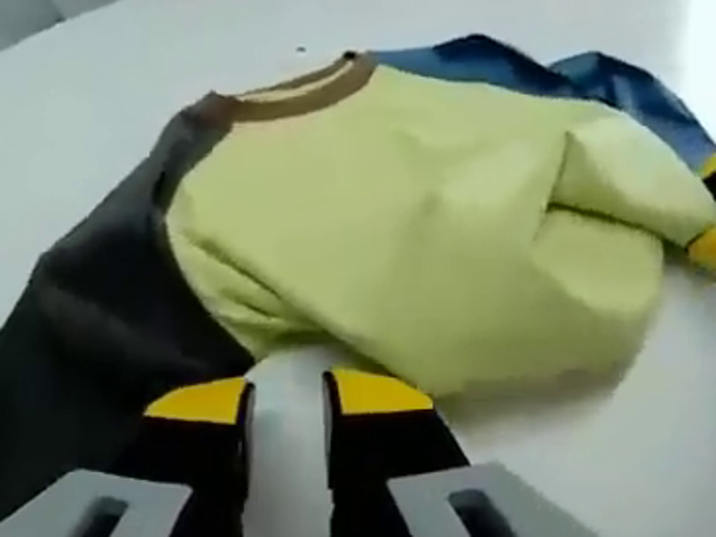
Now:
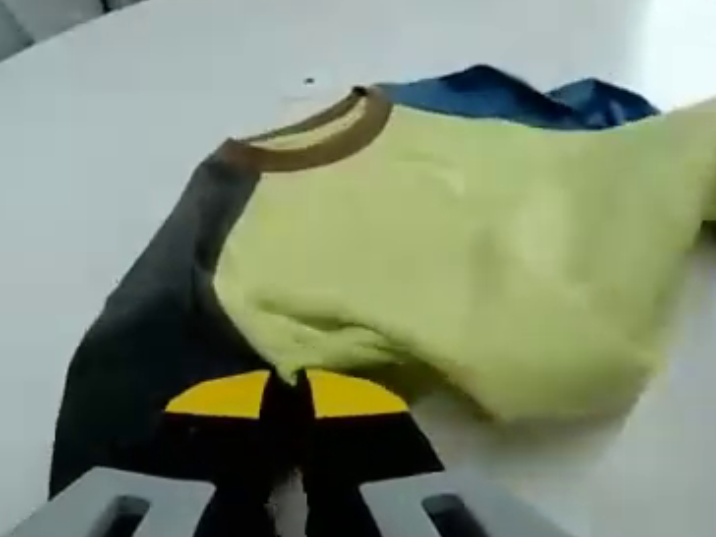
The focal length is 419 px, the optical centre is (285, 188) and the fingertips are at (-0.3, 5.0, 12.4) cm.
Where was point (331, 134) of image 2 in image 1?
[310, 89]
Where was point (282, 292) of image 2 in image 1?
[228, 233]
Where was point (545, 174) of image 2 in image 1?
[529, 133]
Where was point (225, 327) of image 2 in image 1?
[170, 265]
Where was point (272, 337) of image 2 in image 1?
[210, 278]
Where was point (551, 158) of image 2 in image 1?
[539, 121]
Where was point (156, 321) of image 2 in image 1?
[110, 252]
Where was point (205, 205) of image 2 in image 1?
[174, 150]
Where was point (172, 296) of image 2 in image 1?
[129, 229]
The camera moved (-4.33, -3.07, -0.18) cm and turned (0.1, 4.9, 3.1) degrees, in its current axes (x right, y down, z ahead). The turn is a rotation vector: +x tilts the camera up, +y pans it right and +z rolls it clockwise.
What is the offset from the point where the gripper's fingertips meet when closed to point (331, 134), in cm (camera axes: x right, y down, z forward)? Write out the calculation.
Match in image 1: (310, 89)
Lens distortion: small
Corrected for the turn = (310, 89) rotated by (-0.1, -4.9, -3.1) degrees = (269, 90)
Parallax in x = 269 - 331 = -62 px
Pixels from centre = 269 - 285 = -16 px
Depth = (focal length * move right - pixels from centre * move ahead) / parallax = (419 * (-4.33) - (-16) * (-0.18)) / (-62) = (-1814.27 - 2.88) / (-62) = -1817.15 / (-62) = 29.3 cm
Right of the camera = (x - centre x) * depth / focal length = (331 - 285) * 29.3 / 419 = 3.2 cm
Down from the camera = (y - centre y) * depth / focal length = (134 - 188) * 29.3 / 419 = -3.8 cm
From the fingertips = (right, down, depth) - fingertips = (3.2, -3.8, 29.3) - (-0.3, 5.0, 12.4) = (3.5, -8.8, 16.9) cm
Between the fingers? no
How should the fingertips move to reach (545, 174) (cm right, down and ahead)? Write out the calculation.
Match in image 1: (529, 133)
Lens distortion: too large to triangulate
Estimated depth ~ 22.8 cm
Right of the camera ~ 16.5 cm
Down from the camera ~ -0.9 cm
From the fingertips = (right, down, depth) - fingertips = (16.5, -0.9, 22.8) - (-0.3, 5.0, 12.4) = (16.8, -5.9, 10.4) cm
Between the fingers? no
